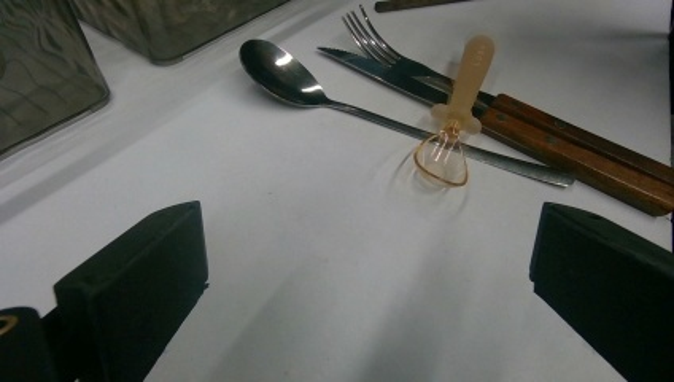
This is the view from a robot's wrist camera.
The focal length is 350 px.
1. Identify whichever of the fork at (374, 40) and the small pale plastic spoon at (460, 96) lies farther from the camera. Answer in a sentence.
Measured from the camera, the farther of the fork at (374, 40) and the small pale plastic spoon at (460, 96) is the fork.
2. Please tell me the depth of the point at (630, 307) as seen from the camera. Answer in a sentence.
Relative to the camera, the point at (630, 307) sits at a depth of 2.4 inches.
3. In terms of distance from the camera, does the point at (445, 50) exceed the point at (228, 357)?
Yep
4. does the knife at (382, 67) exceed 20 inches in distance from the camera
Nope
5. Which one is less deep in the scene, the point at (633, 174) or the point at (334, 343)? Answer in a sentence.
Comparing the point at (633, 174) with the point at (334, 343), the nearer to the camera is the point at (334, 343).
6. Which of the point at (491, 296) and the point at (560, 249) is at the front, depth-wise? Answer in a sentence.
In the depth comparison of the point at (491, 296) and the point at (560, 249), the closer one is the point at (560, 249).
